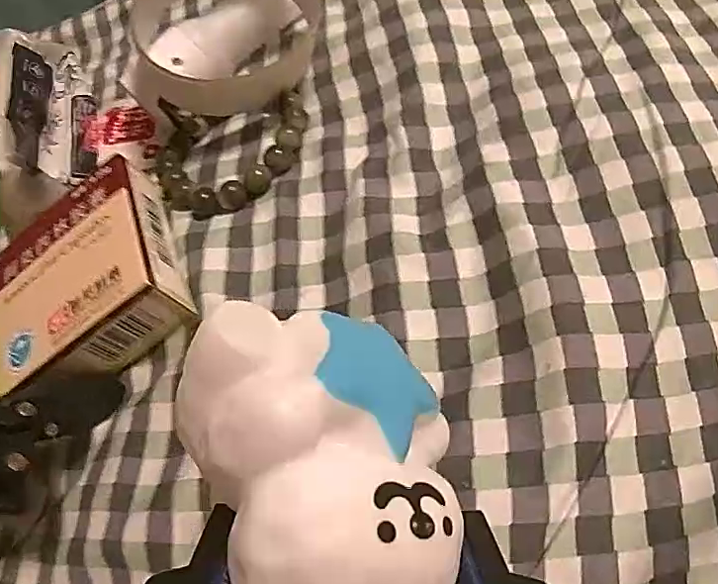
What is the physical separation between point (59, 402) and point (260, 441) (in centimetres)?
12.4

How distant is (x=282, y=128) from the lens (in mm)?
250

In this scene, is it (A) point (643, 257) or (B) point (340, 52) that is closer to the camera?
(A) point (643, 257)

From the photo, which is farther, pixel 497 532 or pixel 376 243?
pixel 376 243

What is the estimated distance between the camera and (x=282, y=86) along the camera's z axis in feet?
0.835

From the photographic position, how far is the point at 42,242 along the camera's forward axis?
21.3 centimetres

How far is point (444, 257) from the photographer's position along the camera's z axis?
0.194 meters

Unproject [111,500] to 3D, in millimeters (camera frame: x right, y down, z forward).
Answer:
(-85, 70, 187)

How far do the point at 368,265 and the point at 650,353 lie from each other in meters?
0.095

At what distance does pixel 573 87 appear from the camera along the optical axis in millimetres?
208

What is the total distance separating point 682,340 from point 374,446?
10.9 cm

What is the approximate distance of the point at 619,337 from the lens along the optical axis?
0.524 ft

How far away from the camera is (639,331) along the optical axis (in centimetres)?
15.9

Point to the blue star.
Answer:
(376,370)

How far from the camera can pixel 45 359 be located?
18.7 cm

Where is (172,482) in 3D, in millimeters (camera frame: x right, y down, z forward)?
(-60, 60, 183)

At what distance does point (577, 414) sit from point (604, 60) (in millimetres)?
139

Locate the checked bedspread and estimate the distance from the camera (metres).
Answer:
(696, 218), 0.167 metres
